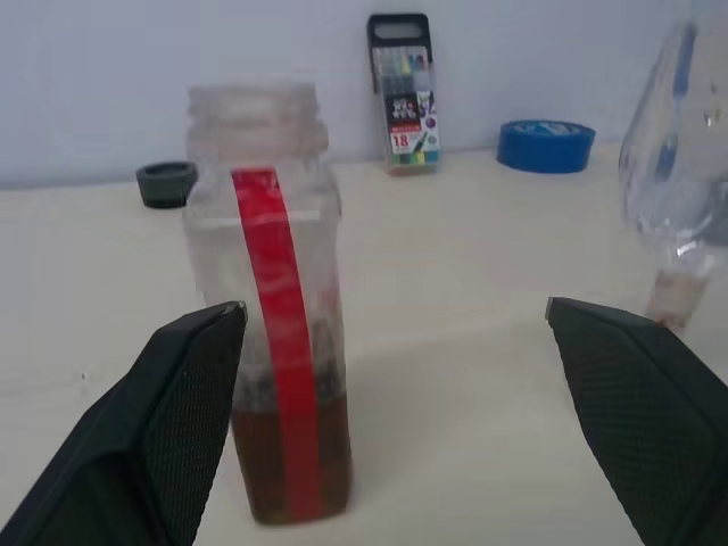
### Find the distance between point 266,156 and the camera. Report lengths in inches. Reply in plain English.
In camera coordinates, point 266,156 has a depth of 4.9 in.

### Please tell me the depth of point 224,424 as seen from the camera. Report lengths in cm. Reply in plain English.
The range from the camera to point 224,424 is 8.8 cm.

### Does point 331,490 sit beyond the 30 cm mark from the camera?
No

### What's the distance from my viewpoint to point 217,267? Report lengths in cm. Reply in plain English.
Point 217,267 sits 12.3 cm from the camera.

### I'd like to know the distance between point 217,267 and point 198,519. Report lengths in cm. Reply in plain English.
distance from point 217,267 to point 198,519 is roughly 6.7 cm

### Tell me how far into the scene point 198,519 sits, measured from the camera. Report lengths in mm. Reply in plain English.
The range from the camera to point 198,519 is 73 mm.

